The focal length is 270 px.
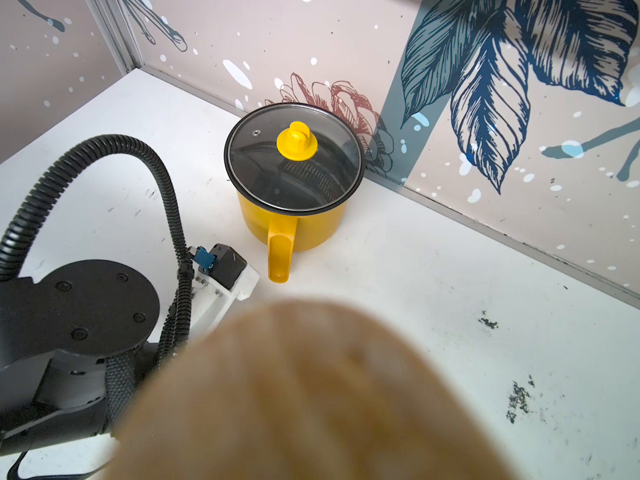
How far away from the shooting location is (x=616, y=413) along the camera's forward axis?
37.6cm

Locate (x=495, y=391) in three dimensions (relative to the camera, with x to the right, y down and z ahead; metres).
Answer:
(0.227, 0.184, 0.366)

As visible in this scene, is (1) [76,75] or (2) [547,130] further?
(1) [76,75]

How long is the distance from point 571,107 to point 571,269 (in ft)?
0.88

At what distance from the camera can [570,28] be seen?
11.55 inches

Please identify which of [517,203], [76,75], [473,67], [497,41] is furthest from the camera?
[76,75]

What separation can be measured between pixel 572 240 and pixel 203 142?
0.65 metres

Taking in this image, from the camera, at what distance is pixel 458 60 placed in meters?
0.35

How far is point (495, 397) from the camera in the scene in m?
0.36

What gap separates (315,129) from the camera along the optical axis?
13.84 inches

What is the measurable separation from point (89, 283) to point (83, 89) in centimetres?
61.1

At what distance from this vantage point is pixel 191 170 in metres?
0.45

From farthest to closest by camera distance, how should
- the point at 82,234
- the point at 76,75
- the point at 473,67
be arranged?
the point at 76,75 > the point at 82,234 > the point at 473,67

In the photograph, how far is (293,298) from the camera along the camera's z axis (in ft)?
1.24

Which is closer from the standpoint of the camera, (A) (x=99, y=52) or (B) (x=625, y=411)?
(B) (x=625, y=411)

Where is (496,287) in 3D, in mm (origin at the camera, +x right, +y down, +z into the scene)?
(272, 68, 434)

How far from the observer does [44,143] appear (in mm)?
432

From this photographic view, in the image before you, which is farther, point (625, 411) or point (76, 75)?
point (76, 75)

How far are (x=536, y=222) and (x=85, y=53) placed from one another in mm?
881

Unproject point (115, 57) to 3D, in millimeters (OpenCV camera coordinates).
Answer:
(-440, -364, 550)

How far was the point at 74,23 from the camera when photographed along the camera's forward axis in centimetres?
46.5

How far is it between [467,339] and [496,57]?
1.116 feet

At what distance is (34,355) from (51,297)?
0.088ft
